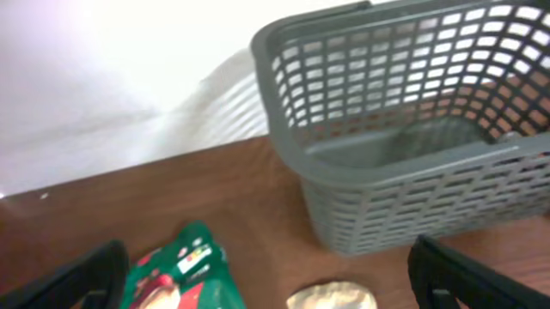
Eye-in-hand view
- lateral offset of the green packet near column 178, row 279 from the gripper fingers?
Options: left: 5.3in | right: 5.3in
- left: 5.3in
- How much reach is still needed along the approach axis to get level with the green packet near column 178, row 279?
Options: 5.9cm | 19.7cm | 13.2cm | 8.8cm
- 19.7cm
